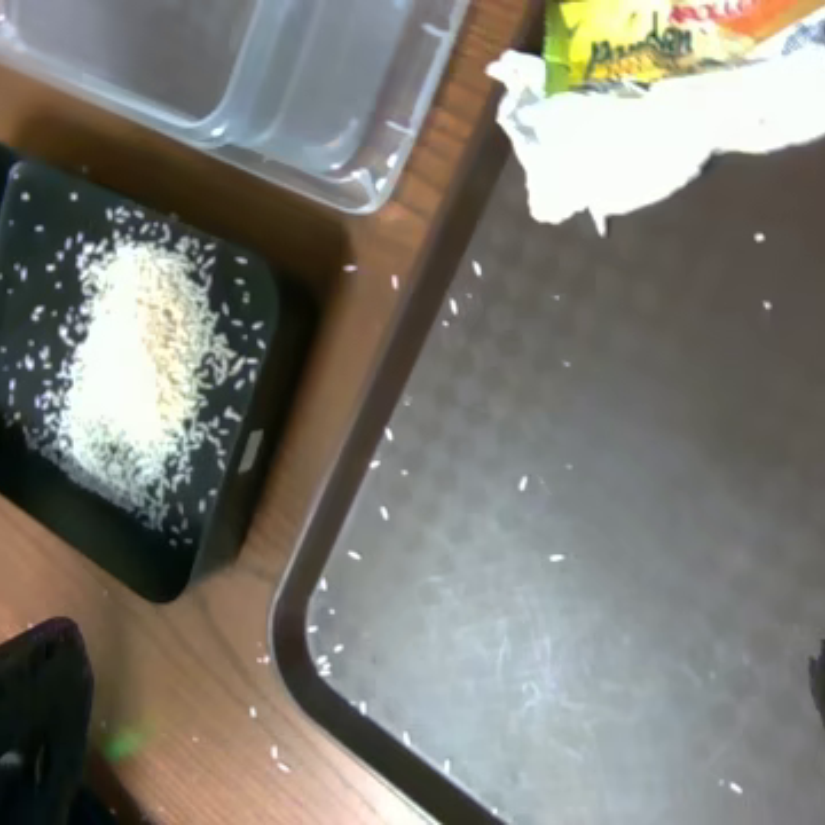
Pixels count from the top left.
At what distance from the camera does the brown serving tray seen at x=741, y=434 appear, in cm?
29 centimetres
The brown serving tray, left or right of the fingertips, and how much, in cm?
12 centimetres right
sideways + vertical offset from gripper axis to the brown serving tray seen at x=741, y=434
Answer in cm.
12 centimetres right, 6 centimetres down
